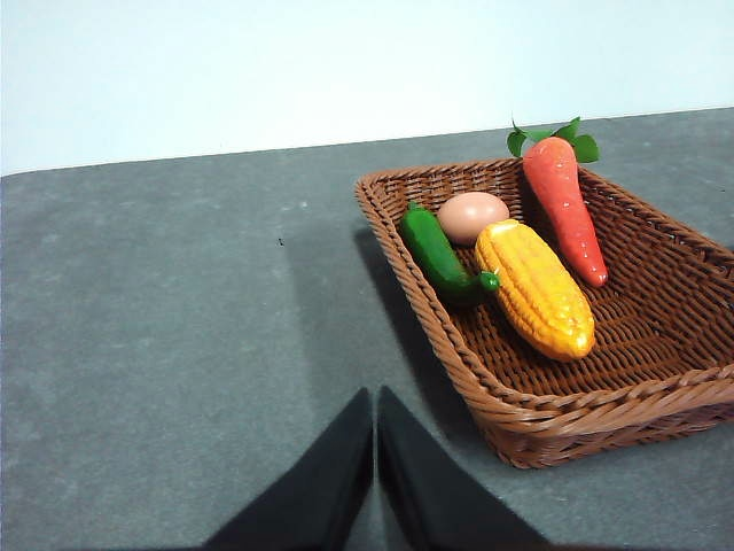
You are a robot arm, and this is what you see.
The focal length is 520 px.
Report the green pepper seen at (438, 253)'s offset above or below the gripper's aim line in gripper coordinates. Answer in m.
For the arm to point straight at the green pepper seen at (438, 253), its up/down shift in the tool frame is 0.043 meters down.
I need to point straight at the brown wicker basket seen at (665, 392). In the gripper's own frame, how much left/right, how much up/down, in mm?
Go 117 millimeters to the right and 48 millimeters down.
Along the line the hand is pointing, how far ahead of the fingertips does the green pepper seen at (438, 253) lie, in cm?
About 24.8 centimeters along the axis.
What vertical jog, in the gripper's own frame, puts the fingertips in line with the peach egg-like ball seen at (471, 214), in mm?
It's 27 millimeters down.
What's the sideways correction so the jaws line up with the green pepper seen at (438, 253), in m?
0.044 meters to the right or so.
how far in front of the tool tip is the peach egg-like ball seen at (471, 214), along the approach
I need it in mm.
About 299 millimeters, forward only.
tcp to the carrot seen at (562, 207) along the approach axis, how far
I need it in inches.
11.4 inches or so.
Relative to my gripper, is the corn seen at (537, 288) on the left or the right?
From what I can see, right.
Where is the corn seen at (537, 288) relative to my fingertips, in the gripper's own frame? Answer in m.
Using the gripper's own axes, the move from the fingertips to the corn seen at (537, 288) is 0.091 meters to the right, 0.040 meters down and 0.171 meters forward.
